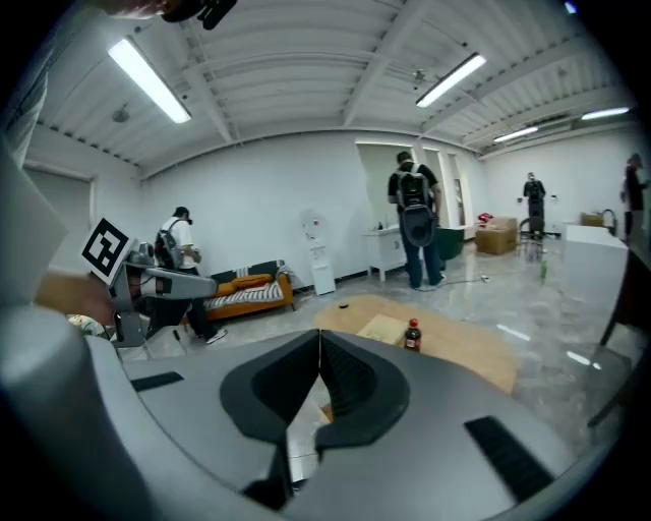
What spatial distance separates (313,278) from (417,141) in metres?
3.842

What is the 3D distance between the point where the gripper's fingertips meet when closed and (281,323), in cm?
183.9

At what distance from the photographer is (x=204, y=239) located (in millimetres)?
2138

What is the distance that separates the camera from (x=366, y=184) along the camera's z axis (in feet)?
8.760

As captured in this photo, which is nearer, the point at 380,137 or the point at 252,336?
the point at 252,336

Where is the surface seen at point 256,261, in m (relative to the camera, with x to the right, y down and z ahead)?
(-1.089, 0.041, 2.381)

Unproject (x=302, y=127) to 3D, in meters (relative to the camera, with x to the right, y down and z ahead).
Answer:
(-0.355, -2.179, 2.101)

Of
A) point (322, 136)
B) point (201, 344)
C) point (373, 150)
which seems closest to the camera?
point (201, 344)

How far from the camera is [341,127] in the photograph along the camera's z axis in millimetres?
2214

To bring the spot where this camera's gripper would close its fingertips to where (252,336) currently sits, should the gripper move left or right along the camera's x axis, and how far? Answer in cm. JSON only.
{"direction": "left", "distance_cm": 79.0}

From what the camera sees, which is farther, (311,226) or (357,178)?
(357,178)

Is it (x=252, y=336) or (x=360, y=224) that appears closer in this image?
(x=252, y=336)

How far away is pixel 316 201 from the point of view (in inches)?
97.34

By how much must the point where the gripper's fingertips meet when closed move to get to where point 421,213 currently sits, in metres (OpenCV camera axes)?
(1.127, -0.574, 1.454)

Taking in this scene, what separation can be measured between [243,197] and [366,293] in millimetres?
2383

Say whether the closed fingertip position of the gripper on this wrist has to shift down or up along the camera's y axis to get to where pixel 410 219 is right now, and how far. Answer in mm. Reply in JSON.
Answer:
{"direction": "up", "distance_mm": 511}

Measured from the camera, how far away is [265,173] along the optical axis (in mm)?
2240

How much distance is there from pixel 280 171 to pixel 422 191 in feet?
6.926

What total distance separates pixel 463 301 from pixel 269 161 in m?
3.297

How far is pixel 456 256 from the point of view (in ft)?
8.418

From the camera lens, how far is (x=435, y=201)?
1.528 metres

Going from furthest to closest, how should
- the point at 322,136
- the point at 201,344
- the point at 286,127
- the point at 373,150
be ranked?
the point at 373,150 > the point at 322,136 > the point at 286,127 > the point at 201,344

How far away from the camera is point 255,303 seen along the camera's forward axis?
181.1cm

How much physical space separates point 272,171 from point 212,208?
1.148 metres

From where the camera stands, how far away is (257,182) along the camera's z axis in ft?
7.327

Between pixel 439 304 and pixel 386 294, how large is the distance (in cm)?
68.0

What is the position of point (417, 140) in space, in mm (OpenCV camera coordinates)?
(2183, -2746, 2749)
